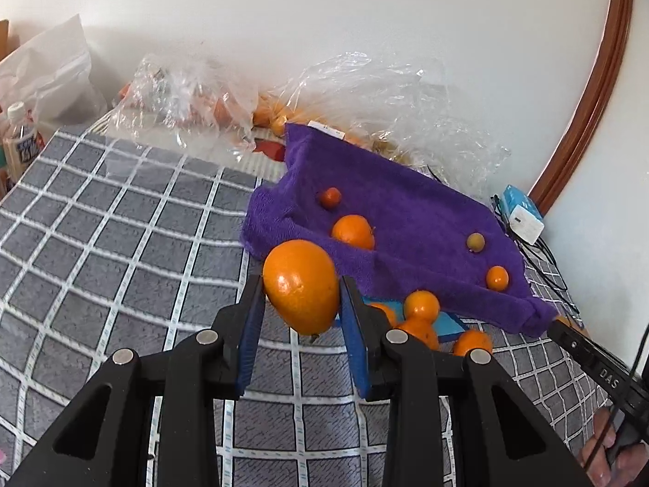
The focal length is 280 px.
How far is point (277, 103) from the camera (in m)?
0.415
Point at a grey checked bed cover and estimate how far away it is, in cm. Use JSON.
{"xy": [97, 251], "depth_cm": 17.6}
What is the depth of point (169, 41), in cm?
40.8
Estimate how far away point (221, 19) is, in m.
0.394
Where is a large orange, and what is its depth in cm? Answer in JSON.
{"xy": [301, 288], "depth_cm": 10.2}
